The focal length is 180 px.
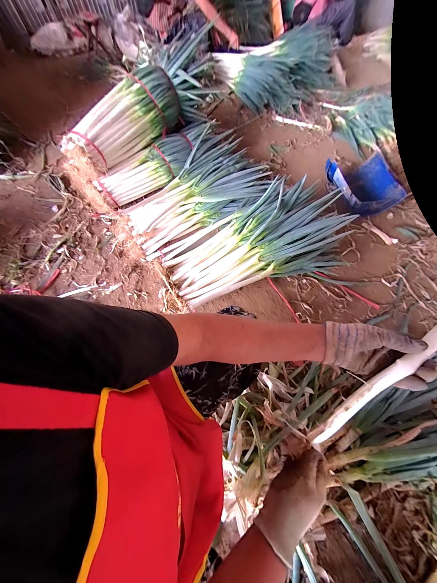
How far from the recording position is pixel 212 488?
1.309 feet

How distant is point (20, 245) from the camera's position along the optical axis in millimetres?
1050

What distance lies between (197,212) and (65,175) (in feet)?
3.372

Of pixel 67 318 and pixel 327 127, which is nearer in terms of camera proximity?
pixel 67 318

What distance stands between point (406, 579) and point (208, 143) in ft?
6.580

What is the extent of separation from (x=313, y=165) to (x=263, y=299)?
47.13 inches

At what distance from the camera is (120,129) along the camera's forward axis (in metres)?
0.983

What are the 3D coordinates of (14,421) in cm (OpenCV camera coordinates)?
(-13.8, 8.8, 12.5)

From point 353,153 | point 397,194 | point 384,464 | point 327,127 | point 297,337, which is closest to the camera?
point 297,337

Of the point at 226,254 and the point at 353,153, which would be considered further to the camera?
the point at 353,153

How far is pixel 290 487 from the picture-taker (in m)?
0.284

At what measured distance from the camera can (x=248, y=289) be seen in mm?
911

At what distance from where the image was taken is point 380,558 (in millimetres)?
539

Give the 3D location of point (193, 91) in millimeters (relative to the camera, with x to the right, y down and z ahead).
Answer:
(-148, -1188, 1099)

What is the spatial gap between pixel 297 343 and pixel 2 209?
1.944 metres

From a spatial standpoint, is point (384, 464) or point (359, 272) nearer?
point (384, 464)

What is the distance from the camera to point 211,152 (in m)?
1.206

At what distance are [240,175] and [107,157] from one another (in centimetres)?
73.8

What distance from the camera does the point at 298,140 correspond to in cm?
151.2

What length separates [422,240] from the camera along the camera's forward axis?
3.443 feet

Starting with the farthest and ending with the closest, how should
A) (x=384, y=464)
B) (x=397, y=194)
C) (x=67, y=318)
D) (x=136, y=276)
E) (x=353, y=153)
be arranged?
(x=353, y=153) → (x=397, y=194) → (x=136, y=276) → (x=384, y=464) → (x=67, y=318)

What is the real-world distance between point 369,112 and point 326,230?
178.9 centimetres

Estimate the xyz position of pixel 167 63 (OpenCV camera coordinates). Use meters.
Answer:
(-0.277, -1.240, 1.008)
